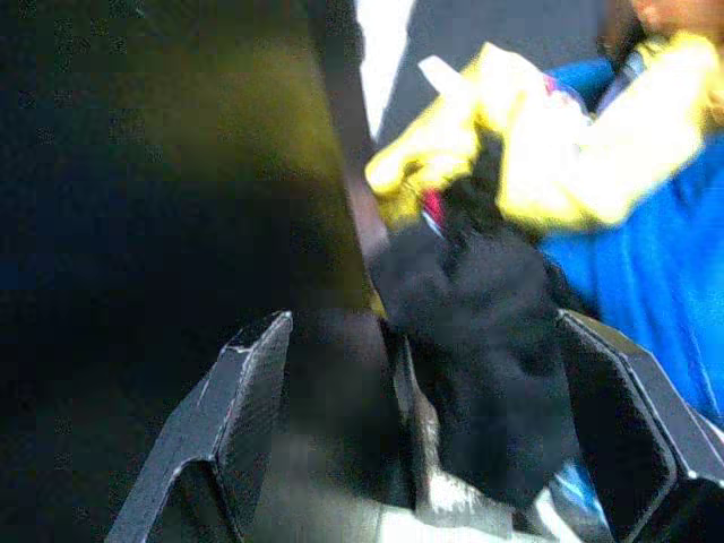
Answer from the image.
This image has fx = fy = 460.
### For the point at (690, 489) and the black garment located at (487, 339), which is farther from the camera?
black garment located at (487, 339)

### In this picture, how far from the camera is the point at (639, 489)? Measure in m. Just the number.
0.074

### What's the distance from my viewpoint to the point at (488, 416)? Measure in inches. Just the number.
8.3

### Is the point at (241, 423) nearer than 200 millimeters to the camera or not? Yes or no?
yes

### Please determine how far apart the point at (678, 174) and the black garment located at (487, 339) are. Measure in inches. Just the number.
5.3

